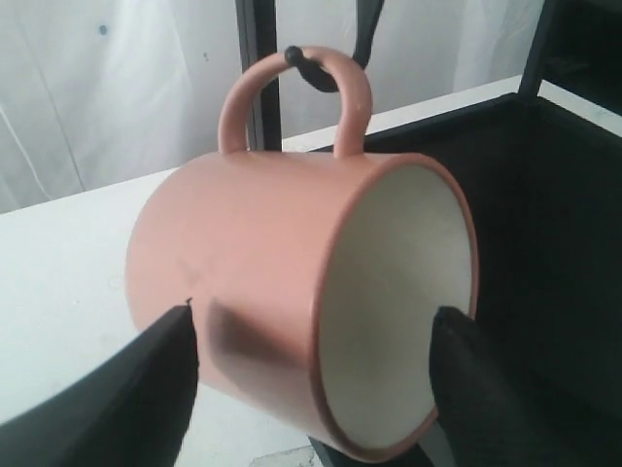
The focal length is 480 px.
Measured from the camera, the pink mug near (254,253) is 12.0 cm away.
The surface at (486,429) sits 8.7 cm from the camera.
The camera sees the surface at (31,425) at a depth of 6.9 cm.
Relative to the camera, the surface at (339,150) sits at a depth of 13.6 cm.
